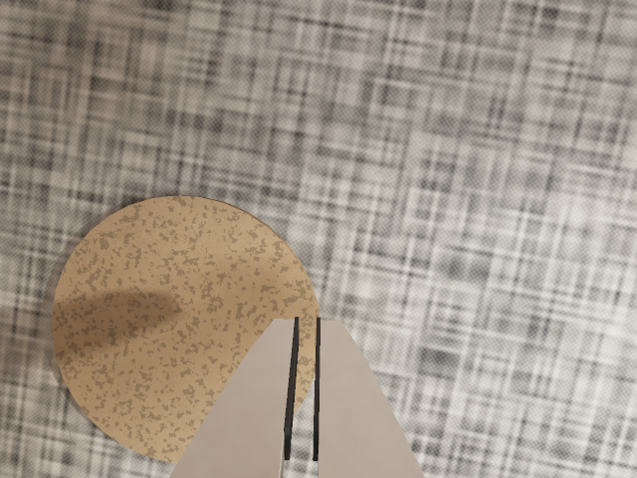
Q: Estimate depth: the coaster @ column 173, row 316.
A: 14.3 cm
Q: How far back from the lens is the surface at column 80, row 284?
A: 14.5 cm
Q: The surface at column 271, row 122 is how far from the camera?
A: 13.9 cm
Q: Find the distance between the surface at column 223, row 67 and the camera.
A: 13.9 cm
Q: i need the depth for the surface at column 137, row 442
A: 14.8 cm
Q: how far away is the surface at column 137, row 442 from the coaster @ column 173, row 316
A: 4.4 cm
Q: Determine the distance from the surface at column 80, row 284 to the surface at column 507, row 124.
A: 14.1 cm
Q: Tell me the distance between the camera and the surface at column 145, row 156.
A: 14.3 cm
